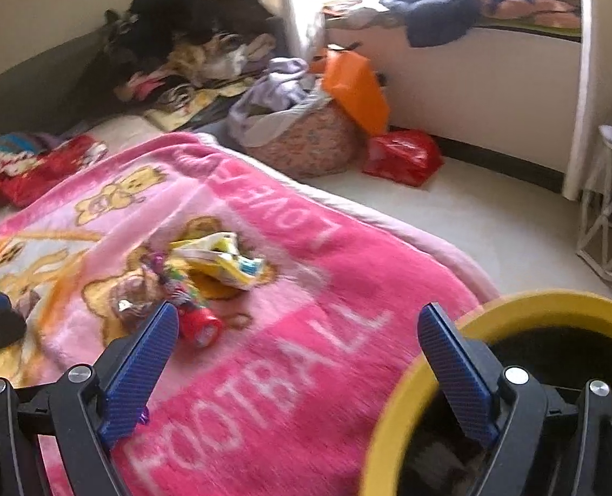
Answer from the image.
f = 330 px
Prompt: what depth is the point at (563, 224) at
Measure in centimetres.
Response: I'd estimate 96.6 cm.

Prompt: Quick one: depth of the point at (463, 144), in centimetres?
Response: About 138.0 cm.

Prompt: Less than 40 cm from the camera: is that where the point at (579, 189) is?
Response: nope

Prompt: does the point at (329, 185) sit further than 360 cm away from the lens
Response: nope

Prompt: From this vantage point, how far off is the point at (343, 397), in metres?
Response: Maybe 0.221 m.

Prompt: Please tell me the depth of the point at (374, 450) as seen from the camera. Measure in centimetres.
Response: Approximately 14.9 cm.

